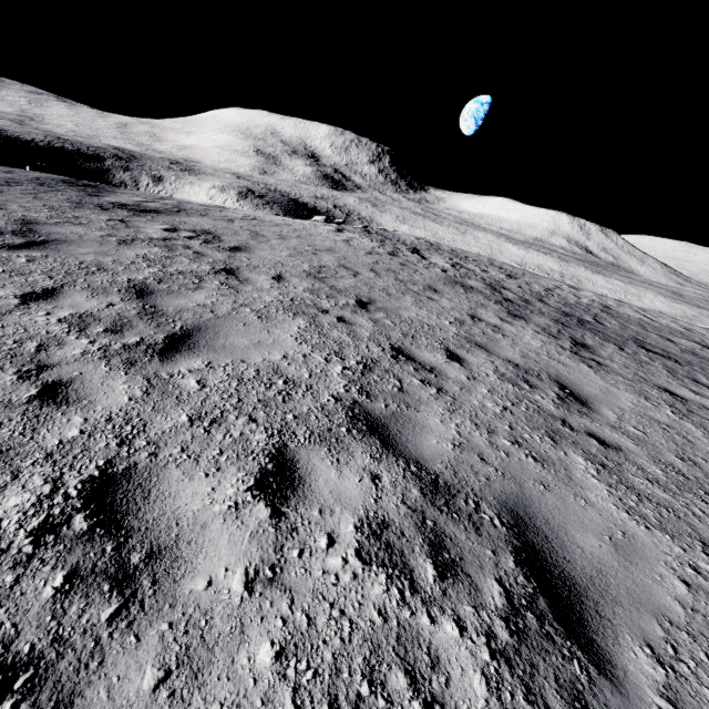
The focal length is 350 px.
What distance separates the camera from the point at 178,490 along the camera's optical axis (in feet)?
7.59

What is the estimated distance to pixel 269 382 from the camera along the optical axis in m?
3.78

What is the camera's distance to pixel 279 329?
5184mm

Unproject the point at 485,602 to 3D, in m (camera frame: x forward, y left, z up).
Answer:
(2.09, -0.77, -1.46)

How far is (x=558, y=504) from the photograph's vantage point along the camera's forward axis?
309 cm

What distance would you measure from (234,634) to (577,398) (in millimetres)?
5712

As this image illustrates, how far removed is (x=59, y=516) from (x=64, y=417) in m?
0.98

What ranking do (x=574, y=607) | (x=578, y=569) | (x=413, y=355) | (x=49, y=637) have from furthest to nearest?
(x=413, y=355), (x=578, y=569), (x=574, y=607), (x=49, y=637)

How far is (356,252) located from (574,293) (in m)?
13.1

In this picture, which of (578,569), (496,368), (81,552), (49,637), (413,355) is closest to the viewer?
(49,637)

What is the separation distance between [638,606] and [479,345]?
4.91 m

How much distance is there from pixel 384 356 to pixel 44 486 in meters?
3.92

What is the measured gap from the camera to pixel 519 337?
26.6 feet

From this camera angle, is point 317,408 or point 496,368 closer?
point 317,408

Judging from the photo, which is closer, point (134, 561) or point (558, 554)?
point (134, 561)

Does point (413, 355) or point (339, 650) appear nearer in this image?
point (339, 650)

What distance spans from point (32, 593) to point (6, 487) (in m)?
0.77

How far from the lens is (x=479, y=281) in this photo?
14.4 meters

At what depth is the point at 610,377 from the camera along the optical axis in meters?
7.04

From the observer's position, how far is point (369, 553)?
7.22 ft

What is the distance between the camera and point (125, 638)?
1561mm

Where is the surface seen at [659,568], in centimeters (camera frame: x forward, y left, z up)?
(270, -232, -163)

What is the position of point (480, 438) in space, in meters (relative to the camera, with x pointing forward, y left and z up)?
(3.77, -1.34, -0.89)
